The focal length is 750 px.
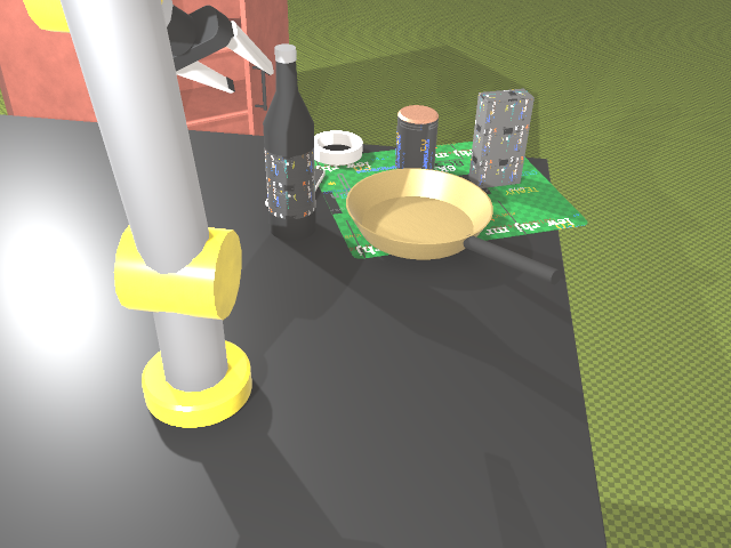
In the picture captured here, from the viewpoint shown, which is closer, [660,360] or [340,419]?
[340,419]

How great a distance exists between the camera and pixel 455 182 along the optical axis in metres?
1.296

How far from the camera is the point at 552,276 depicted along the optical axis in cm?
102.1

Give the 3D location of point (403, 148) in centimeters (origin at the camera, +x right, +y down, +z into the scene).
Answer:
(7.0, -22.8, 136.2)

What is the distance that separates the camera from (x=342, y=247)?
3.914ft

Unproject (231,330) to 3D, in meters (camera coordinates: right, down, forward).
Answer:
(-0.182, 0.077, 1.024)

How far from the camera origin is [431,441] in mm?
872

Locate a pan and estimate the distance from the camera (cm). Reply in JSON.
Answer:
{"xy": [431, 218], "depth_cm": 125.9}

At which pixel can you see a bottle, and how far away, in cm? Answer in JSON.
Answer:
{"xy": [289, 154], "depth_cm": 111.5}

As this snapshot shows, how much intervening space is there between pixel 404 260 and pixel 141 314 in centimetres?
39.9

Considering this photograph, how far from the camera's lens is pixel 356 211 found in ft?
4.069

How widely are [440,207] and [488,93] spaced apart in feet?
0.696

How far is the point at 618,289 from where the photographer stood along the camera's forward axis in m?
2.194

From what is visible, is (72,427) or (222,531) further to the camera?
(72,427)

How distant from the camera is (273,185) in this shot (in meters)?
1.155

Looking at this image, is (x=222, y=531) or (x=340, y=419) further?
(x=340, y=419)

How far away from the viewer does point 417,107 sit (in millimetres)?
1367

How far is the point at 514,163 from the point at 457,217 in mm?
171

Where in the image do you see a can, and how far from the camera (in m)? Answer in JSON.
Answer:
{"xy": [416, 137], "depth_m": 1.339}

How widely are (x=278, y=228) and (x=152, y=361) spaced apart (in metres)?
0.352
